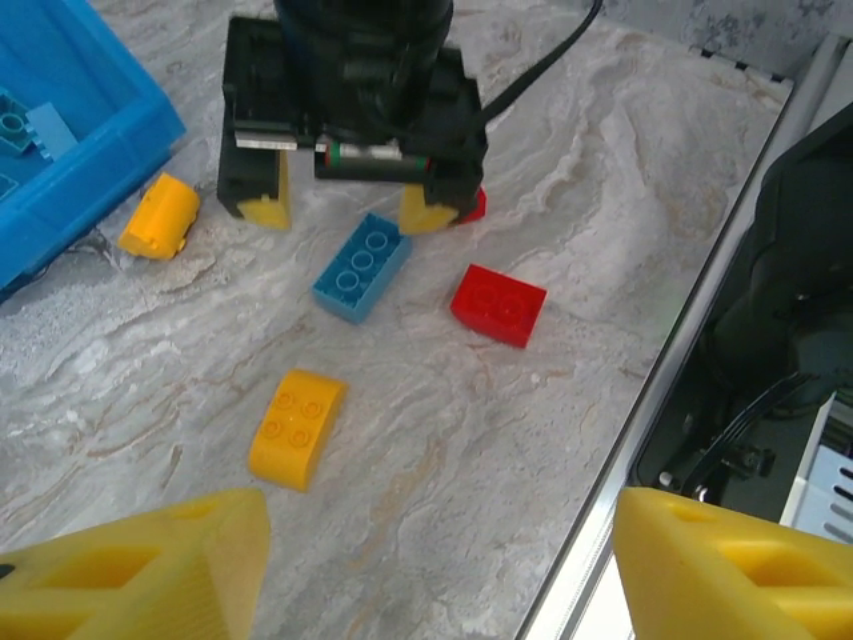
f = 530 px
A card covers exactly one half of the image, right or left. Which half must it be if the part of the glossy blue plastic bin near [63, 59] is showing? right
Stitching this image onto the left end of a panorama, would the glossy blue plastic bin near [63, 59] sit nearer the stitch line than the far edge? no
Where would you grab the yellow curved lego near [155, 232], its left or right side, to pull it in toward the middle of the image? right
